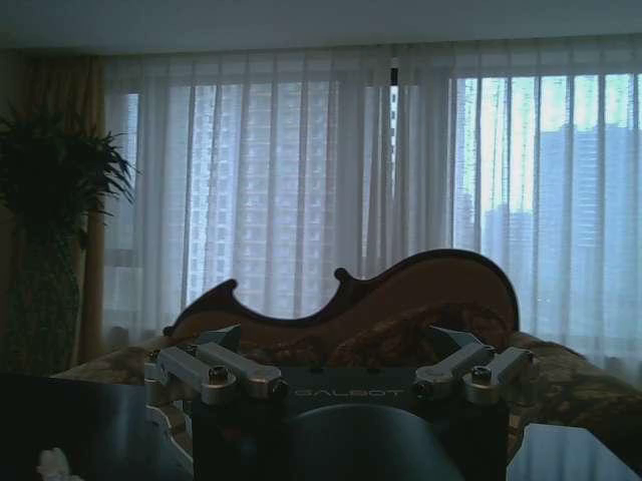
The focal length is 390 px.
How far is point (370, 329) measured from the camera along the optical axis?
1644 millimetres

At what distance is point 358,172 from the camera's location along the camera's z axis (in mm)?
2475

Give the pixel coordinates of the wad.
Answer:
(55, 466)

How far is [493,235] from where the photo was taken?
2362mm

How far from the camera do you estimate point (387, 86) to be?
247.4 centimetres

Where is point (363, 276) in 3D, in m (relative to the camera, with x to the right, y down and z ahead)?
(0.291, 0.204, 2.434)

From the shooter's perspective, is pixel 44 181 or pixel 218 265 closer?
pixel 44 181

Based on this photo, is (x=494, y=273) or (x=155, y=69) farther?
(x=155, y=69)

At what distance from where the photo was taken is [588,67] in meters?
2.318

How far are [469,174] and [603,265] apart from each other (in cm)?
92.1

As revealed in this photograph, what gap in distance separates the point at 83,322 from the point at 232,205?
1.269 m

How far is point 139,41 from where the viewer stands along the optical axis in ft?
7.630

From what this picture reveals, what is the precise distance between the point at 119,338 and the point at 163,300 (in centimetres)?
41.9

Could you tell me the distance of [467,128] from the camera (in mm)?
2409

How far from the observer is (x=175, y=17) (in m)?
2.055

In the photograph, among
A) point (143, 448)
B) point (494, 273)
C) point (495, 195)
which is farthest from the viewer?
point (495, 195)

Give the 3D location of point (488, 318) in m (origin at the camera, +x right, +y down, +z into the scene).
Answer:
(0.666, 0.292, 1.517)

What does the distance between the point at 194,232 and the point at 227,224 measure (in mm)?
234
